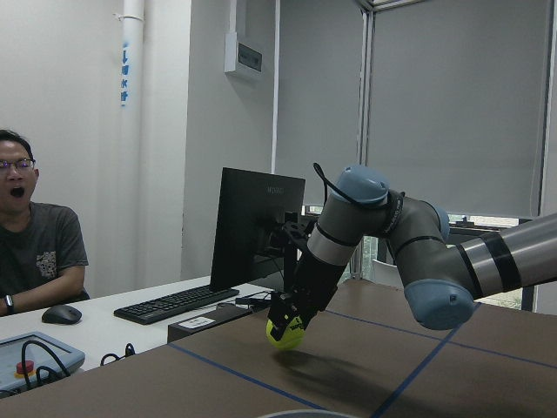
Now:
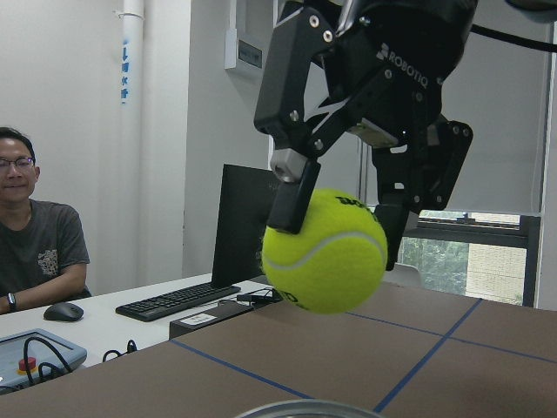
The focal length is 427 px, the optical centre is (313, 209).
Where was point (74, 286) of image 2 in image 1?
[72, 288]
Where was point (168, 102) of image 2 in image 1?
[168, 104]
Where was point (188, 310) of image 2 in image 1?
[186, 313]
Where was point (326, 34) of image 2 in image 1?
moved
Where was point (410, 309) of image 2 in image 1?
[409, 313]
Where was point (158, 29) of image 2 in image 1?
[158, 31]
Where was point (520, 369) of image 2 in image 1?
[518, 374]
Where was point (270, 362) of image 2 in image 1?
[268, 366]
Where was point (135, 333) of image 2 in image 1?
[133, 337]
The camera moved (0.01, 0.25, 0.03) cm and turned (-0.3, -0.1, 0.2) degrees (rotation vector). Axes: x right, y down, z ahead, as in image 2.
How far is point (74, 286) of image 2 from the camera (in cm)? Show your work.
In image 1: (72, 288)
Lens distortion: small
Without the rotation = (72, 288) rotated by (0.3, 0.1, -0.2) degrees = (73, 286)
Shift in x = 73 - 74 = -1 px, too small to triangulate
Depth by eye ≈ 159.5 cm
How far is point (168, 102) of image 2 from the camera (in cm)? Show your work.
In image 1: (168, 104)
Lens distortion: small
Without the rotation = (168, 104) rotated by (0.3, 0.1, -0.2) degrees = (168, 102)
Shift in x = 168 - 168 = 0 px, too small to triangulate
Depth by eye ≈ 253.6 cm
